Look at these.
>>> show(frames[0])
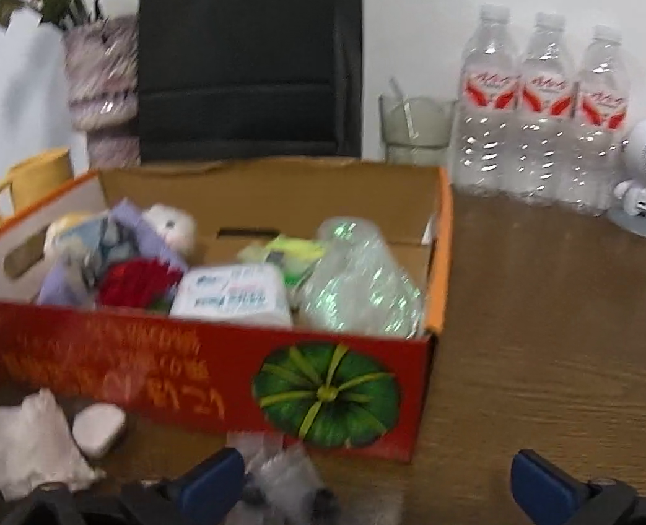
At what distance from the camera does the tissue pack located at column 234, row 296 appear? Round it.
23 cm

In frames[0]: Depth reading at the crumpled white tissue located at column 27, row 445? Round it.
16 cm

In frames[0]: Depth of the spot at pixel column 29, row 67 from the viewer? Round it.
68 cm

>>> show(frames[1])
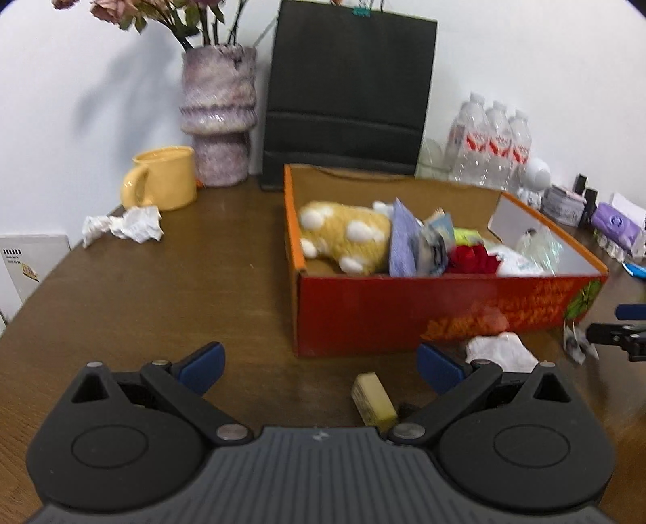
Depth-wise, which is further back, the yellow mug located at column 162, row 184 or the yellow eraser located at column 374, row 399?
the yellow mug

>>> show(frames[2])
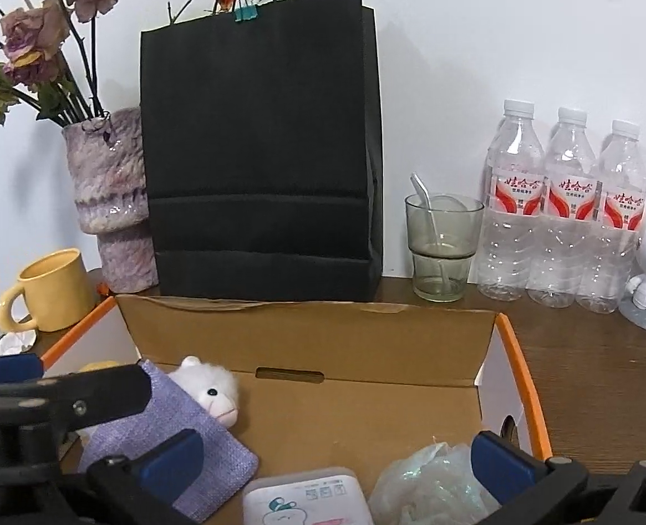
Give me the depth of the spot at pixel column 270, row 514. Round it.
17 cm

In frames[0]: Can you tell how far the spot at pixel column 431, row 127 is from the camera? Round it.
49 cm

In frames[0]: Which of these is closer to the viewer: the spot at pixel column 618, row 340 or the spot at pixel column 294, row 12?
the spot at pixel column 618, row 340

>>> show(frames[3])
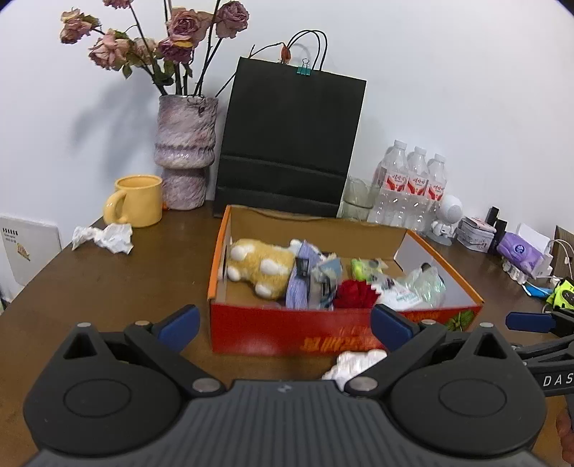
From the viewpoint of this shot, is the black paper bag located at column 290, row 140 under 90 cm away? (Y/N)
Y

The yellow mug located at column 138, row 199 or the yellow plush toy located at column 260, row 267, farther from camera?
the yellow mug

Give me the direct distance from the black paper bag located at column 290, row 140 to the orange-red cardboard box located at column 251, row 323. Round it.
38 cm

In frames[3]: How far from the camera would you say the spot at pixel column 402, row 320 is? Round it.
11 cm

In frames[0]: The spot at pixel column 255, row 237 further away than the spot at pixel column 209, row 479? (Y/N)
Y

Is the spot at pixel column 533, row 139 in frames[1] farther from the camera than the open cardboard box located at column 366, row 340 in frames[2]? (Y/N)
Y

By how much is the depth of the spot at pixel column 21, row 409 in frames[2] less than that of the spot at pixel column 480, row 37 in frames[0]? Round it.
37 cm

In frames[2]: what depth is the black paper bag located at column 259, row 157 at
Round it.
40 cm

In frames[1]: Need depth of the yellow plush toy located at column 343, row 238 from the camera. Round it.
26 cm

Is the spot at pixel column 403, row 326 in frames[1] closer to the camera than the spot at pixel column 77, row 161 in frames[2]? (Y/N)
Y

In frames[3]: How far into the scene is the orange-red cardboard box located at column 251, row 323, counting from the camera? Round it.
22 cm

